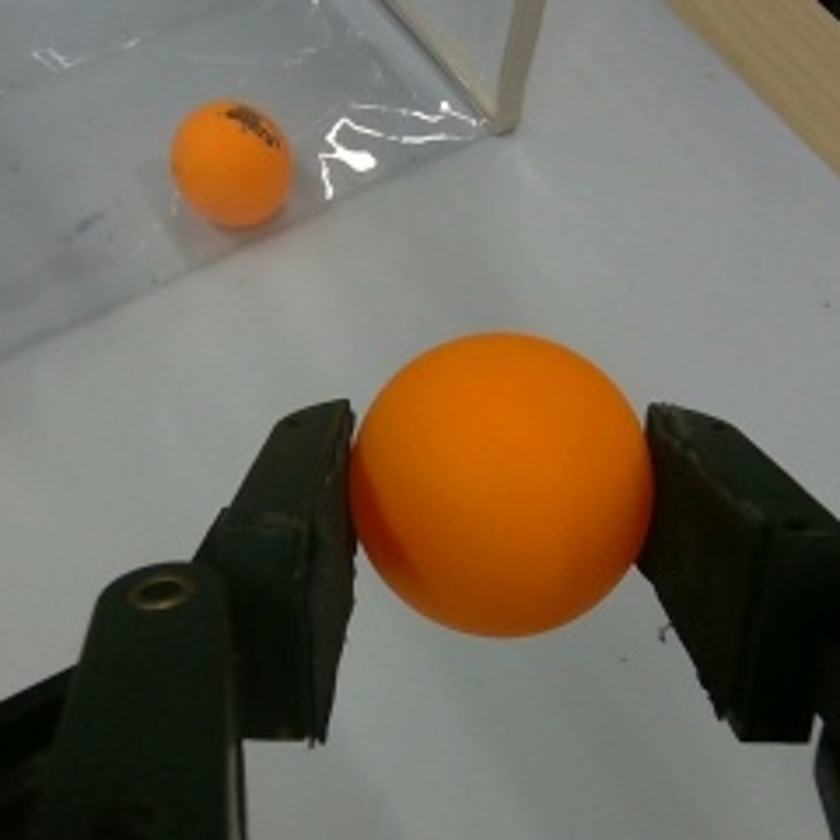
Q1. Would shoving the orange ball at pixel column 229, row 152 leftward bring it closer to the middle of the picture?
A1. no

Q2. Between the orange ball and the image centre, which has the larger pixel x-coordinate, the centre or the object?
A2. the centre

